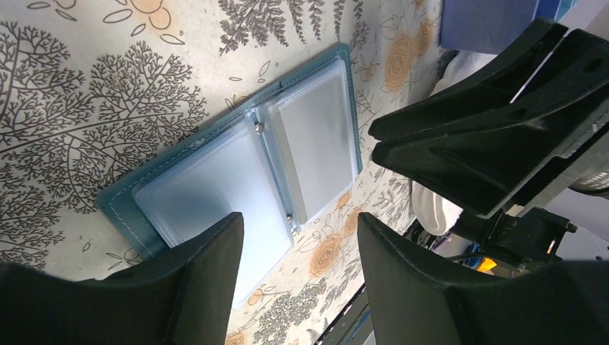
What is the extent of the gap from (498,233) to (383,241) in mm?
389

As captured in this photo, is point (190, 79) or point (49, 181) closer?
point (49, 181)

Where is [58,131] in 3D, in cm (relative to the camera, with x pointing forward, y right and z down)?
(10.4, -8.4, -1.5)

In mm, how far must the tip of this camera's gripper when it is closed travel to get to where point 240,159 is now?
42

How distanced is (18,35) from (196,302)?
0.306 feet

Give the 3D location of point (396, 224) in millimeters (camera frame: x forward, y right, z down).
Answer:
(376, 111, 59)

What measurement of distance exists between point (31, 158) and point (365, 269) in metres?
0.13

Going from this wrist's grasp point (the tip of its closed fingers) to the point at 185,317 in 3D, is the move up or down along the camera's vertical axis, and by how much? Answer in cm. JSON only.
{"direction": "down", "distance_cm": 1.7}

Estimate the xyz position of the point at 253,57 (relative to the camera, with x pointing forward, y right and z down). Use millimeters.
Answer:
(149, -25, -58)

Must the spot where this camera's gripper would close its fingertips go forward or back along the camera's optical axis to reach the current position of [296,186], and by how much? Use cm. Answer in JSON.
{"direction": "forward", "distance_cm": 4.1}

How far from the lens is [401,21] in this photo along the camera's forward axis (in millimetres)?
231

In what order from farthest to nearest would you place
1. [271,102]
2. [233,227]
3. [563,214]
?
[563,214] → [271,102] → [233,227]

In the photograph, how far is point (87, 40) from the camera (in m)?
0.10

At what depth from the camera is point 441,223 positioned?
36.7 centimetres

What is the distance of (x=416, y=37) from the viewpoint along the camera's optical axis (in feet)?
0.84

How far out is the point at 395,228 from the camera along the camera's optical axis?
37.9cm

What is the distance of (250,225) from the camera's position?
175 mm

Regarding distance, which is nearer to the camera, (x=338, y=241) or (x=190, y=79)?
(x=190, y=79)

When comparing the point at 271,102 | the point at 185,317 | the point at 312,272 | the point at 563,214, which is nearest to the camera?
the point at 185,317

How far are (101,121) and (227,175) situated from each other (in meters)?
0.06

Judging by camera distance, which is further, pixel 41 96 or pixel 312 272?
pixel 312 272

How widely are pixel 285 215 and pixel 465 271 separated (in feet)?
0.44

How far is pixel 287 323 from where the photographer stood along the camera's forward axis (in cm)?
26.5

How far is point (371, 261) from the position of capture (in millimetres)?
120

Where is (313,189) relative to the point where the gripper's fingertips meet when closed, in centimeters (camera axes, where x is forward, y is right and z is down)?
(5.4, 0.7, -1.0)

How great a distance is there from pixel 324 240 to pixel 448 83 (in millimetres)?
177

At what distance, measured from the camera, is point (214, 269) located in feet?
0.33
